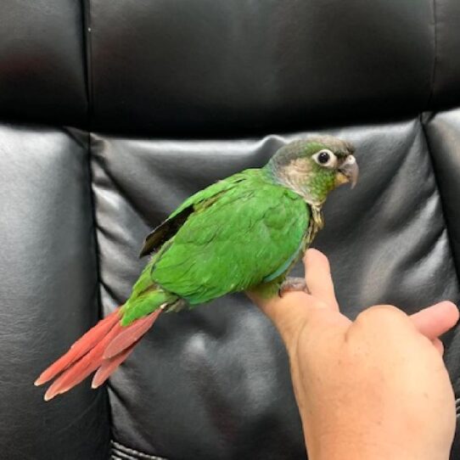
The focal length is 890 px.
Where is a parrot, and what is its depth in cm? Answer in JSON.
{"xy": [218, 249], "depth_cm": 51.2}
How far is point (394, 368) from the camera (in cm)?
40.6
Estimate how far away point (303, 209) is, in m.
0.536
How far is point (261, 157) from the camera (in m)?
0.634
